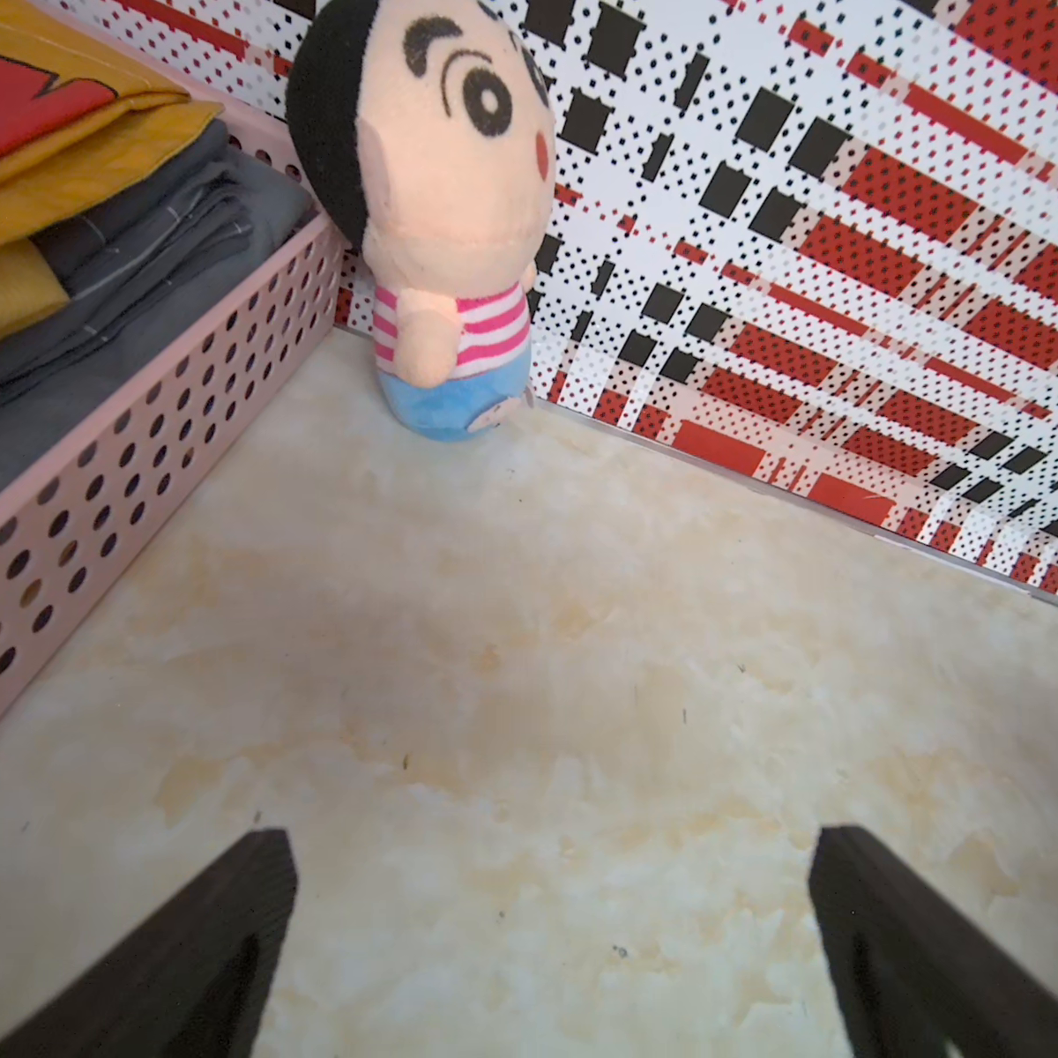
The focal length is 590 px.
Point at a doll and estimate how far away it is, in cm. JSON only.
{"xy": [415, 104], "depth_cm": 20.1}
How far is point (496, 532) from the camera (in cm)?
30.4
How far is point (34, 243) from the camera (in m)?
0.20
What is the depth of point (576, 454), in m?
0.36
